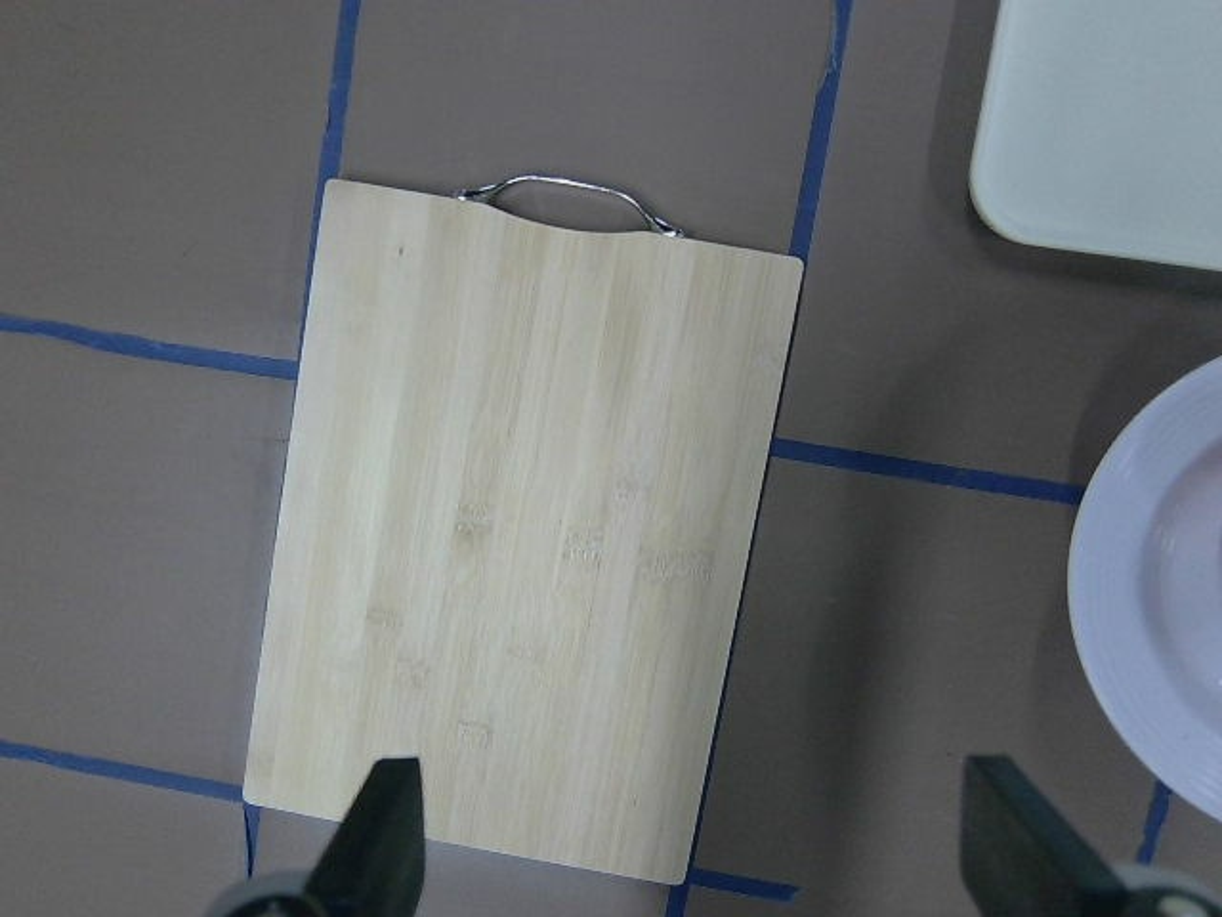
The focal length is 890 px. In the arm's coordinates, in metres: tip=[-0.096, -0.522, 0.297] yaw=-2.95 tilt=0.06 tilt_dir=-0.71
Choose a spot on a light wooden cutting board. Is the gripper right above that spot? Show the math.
Light wooden cutting board: at (531, 421)
Spot straight below the gripper: (667, 535)
Offset right in the picture ~ -0.069 m
Offset up in the picture ~ 0.061 m
Picture right, in the arm's axes = (cos(yaw), sin(yaw)) = (cos(-2.95), sin(-2.95)) = (-0.982, -0.190)
Picture up, in the arm's axes = (-sin(yaw), cos(yaw)) = (0.190, -0.982)
Move = offset right * picture right + offset up * picture up = -0.069 * (-0.982, -0.190) + 0.061 * (0.190, -0.982) = (0.079, -0.047) m
New position = tip + move = (-0.096, -0.522) + (0.079, -0.047) = (-0.017, -0.569) m
Distance to move = sqrt(0.079**2 + (-0.047)**2) = 0.092 m
Lined up (within 0.02 m)? 0.092 >= 0.02, so no
